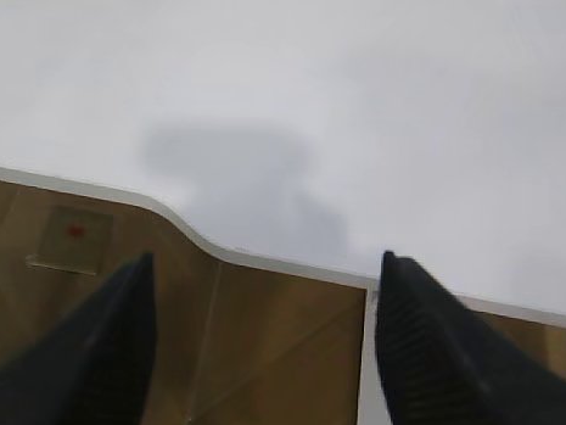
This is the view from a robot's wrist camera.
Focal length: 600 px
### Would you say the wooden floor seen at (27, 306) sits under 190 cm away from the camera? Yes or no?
Yes

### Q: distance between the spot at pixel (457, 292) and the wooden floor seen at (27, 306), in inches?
My estimate is 38.8 in.

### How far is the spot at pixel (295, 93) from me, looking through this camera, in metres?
Around 0.411 m.

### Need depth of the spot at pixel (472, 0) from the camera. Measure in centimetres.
Close to 48.0 cm.

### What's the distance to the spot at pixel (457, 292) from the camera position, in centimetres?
Estimated at 36.3 cm.

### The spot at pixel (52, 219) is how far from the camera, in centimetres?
I'd say 122.5 cm.

